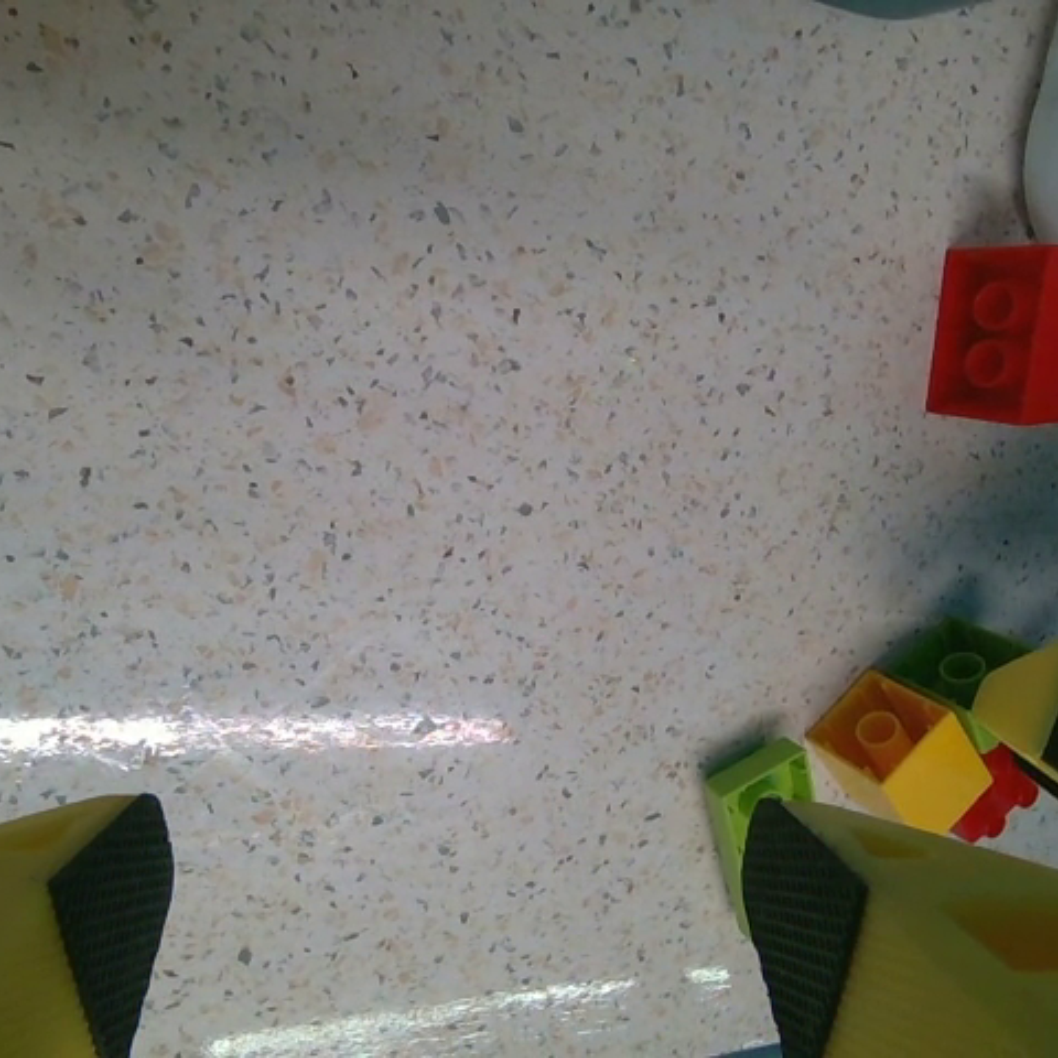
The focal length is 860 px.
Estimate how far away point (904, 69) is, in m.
0.23
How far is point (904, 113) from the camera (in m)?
0.23
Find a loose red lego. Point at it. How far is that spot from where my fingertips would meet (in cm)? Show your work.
Where the fingertips would meet: pixel (456, 842), depth ≈ 9.3 cm
Loose red lego: pixel (1008, 331), depth ≈ 23.3 cm
Forward = object depth - fingertip depth = 23.3 - 9.3 = 14.0 cm
Right of the fingertips ≈ 15.4 cm
Down from the fingertips ≈ -8.8 cm
Straight-line distance = √(forward² + right² + down²) = √(14.0² + 15.4² + (-8.8)²) = 22.6 cm
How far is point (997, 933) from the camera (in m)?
0.07
